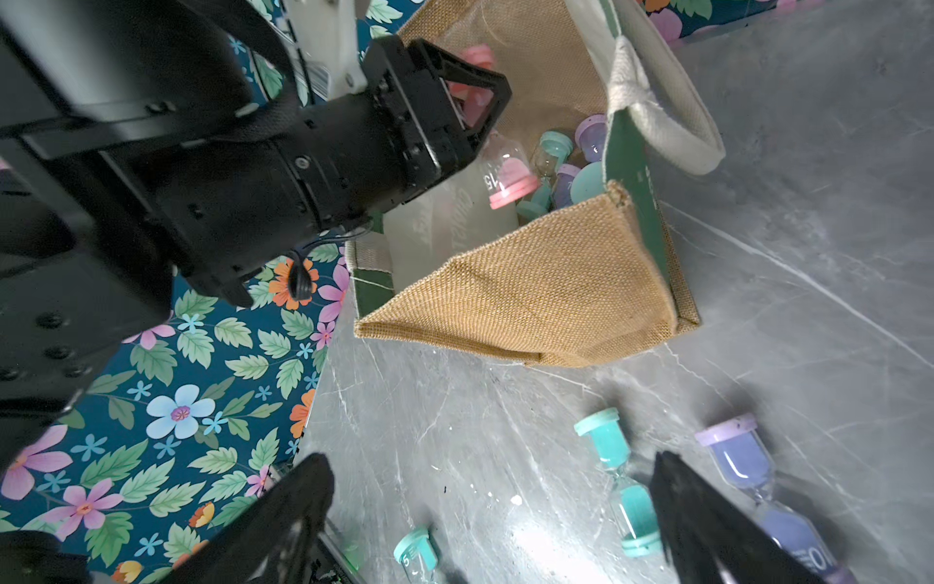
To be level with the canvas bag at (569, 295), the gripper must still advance thirteen centimetres.
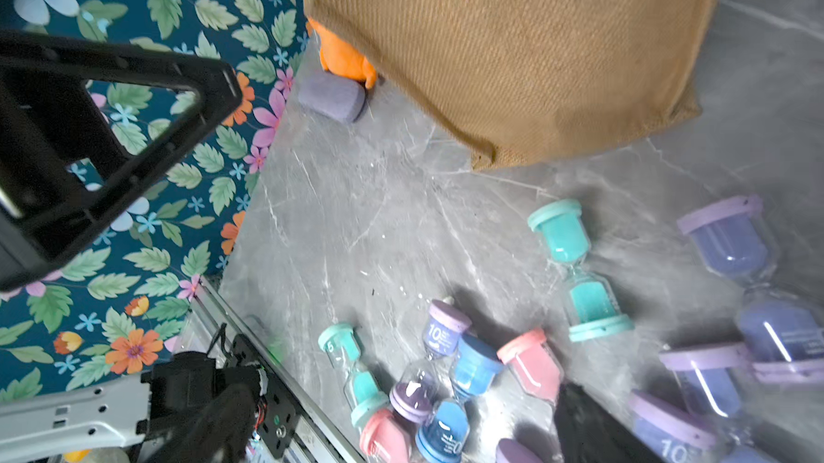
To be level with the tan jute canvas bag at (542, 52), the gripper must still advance fifteen centimetres.
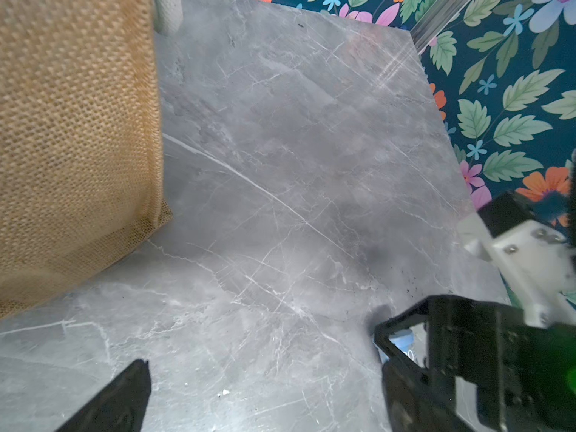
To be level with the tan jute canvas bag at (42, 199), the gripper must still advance four centimetres.
